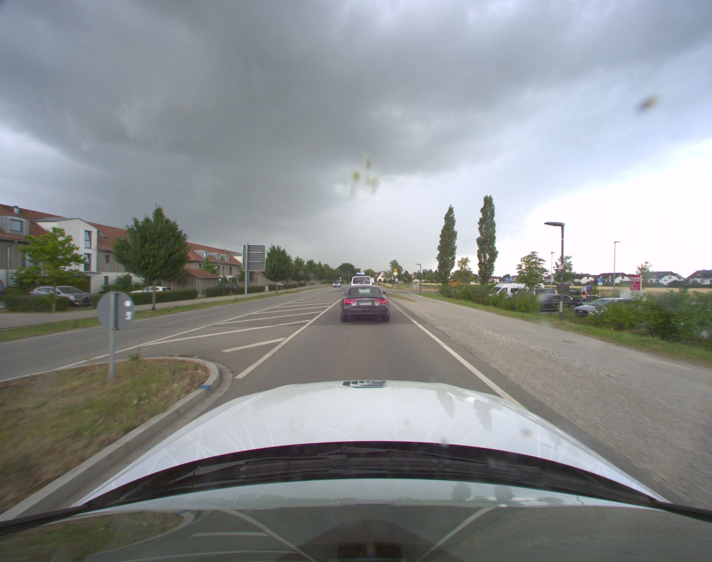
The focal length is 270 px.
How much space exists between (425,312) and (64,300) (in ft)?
84.2

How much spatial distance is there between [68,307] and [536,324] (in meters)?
30.0

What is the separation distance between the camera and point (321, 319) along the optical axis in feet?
34.9

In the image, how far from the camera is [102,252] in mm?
35721

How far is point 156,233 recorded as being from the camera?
1724cm

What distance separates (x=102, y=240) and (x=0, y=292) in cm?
1764

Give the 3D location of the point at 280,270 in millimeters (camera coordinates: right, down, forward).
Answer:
(-12147, -1267, 39921)

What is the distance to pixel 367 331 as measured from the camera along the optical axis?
26.4ft

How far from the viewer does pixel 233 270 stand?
70.5m

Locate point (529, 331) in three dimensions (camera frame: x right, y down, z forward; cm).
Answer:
(560, 172, 883)

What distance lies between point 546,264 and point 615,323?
8.66m

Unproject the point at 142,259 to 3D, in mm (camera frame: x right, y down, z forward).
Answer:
(-13804, -1271, 16863)

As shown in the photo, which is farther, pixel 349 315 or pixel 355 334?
pixel 349 315

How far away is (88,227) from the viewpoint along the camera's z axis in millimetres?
34004

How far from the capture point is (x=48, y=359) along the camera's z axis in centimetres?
543

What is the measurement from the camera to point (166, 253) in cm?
1752

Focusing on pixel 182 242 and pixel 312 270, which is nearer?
pixel 182 242

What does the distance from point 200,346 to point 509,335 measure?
8.47 metres

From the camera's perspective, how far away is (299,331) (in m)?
7.97

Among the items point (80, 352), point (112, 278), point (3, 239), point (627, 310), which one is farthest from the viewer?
point (112, 278)

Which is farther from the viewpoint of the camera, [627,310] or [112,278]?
[112,278]

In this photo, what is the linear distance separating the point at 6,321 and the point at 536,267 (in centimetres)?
3200

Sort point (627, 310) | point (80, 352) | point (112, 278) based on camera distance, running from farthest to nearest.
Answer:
point (112, 278) > point (627, 310) > point (80, 352)
